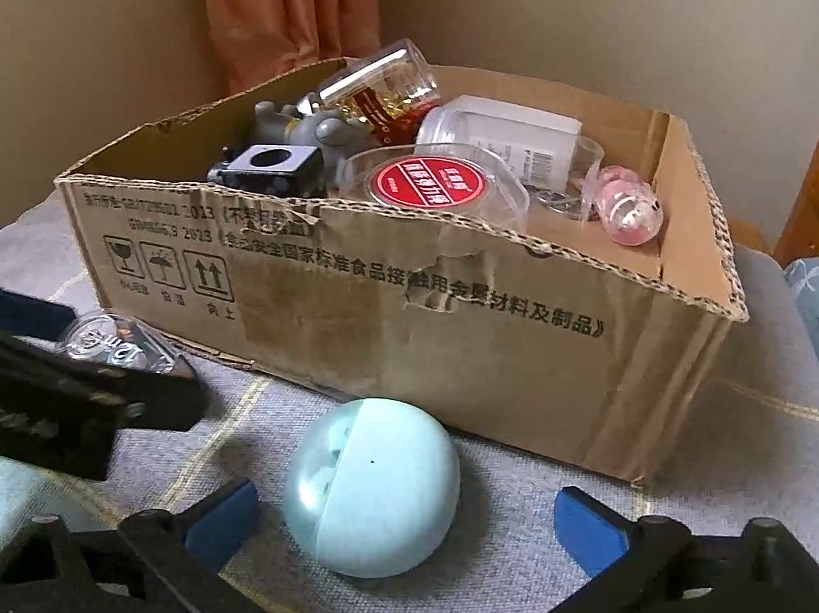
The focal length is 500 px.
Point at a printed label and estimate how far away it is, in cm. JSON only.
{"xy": [415, 181], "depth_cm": 19.1}
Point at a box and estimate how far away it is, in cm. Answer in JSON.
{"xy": [568, 345], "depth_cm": 12.7}
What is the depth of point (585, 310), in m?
0.119
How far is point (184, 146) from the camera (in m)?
0.224
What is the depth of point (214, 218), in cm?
14.4
